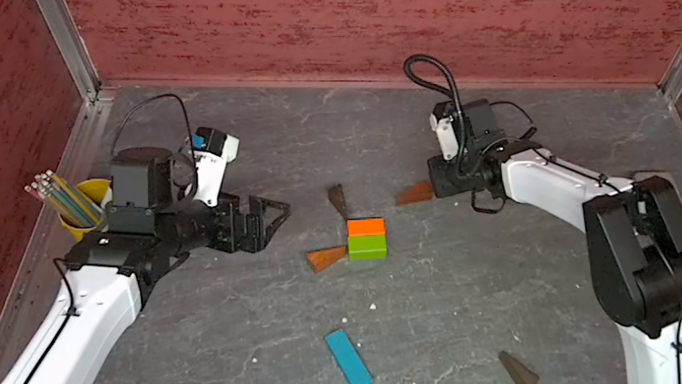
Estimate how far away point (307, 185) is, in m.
1.083
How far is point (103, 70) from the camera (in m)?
1.251
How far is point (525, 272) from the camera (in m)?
0.982
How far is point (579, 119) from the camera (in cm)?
118.7
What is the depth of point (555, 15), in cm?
112.4
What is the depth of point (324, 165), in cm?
111.6
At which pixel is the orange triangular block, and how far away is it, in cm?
(319, 260), 96.0 cm
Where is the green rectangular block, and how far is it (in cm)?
(359, 248), 96.8 cm
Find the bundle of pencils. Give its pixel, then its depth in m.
(71, 200), 0.891 m
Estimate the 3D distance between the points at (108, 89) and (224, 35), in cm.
29.2
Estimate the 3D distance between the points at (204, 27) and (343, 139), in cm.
33.7
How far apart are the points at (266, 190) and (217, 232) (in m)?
0.339
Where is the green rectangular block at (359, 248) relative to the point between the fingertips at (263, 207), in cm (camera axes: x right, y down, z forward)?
13.1, 7.9, 14.3
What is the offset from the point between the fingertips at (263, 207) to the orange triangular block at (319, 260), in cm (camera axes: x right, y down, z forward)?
6.9, 9.8, 13.5
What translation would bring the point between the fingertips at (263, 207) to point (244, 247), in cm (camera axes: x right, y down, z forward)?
-1.0, 3.9, -8.7
